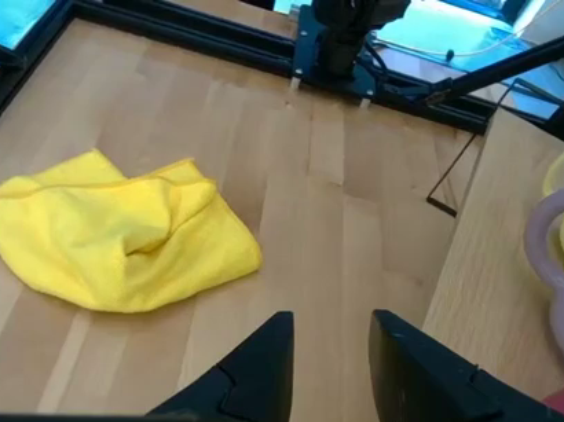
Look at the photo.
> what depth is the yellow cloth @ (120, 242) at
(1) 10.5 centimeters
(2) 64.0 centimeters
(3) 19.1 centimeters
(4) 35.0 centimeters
(4) 35.0 centimeters
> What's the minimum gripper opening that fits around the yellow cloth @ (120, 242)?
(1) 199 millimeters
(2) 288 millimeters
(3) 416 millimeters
(1) 199 millimeters
